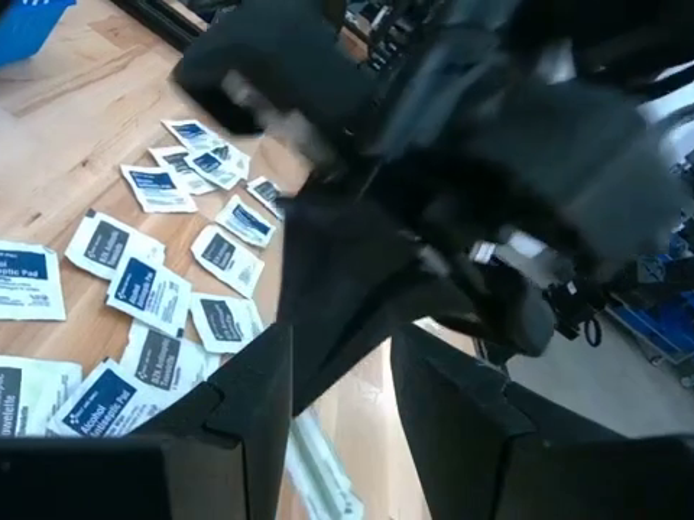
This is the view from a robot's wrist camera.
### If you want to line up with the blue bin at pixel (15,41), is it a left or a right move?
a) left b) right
a)

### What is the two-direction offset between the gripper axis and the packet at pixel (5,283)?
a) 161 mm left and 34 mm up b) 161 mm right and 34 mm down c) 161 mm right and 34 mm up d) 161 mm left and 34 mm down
d)

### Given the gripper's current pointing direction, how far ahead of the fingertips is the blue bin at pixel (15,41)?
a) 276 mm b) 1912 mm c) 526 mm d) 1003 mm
a)

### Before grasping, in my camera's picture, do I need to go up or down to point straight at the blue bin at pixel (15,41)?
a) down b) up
b)

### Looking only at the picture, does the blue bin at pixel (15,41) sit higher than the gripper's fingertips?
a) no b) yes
b)

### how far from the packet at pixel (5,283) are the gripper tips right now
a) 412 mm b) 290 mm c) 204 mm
c)

